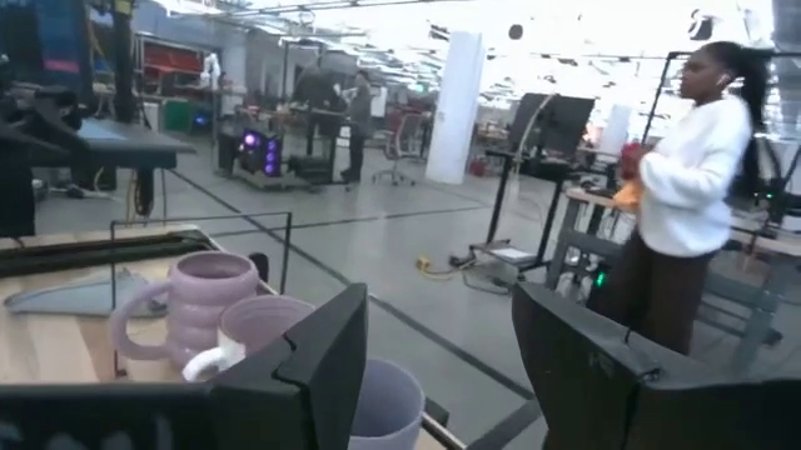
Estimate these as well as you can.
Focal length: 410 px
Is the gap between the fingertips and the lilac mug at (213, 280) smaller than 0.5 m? yes
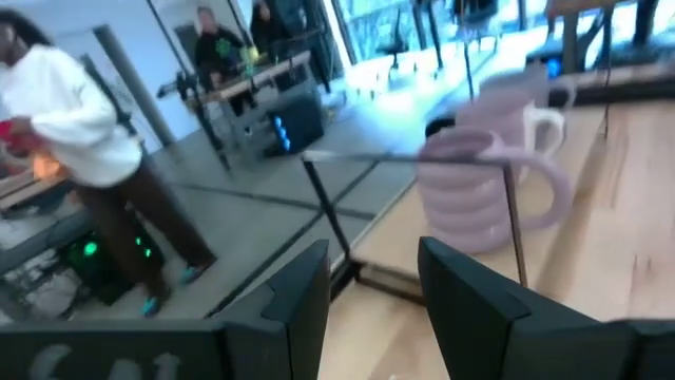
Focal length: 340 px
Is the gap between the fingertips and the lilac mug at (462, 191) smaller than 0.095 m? no
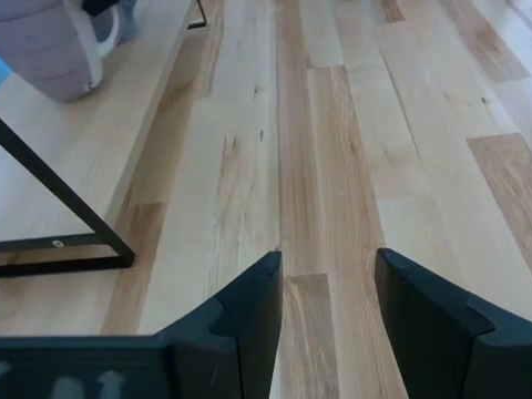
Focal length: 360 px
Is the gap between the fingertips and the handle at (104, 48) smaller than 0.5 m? yes
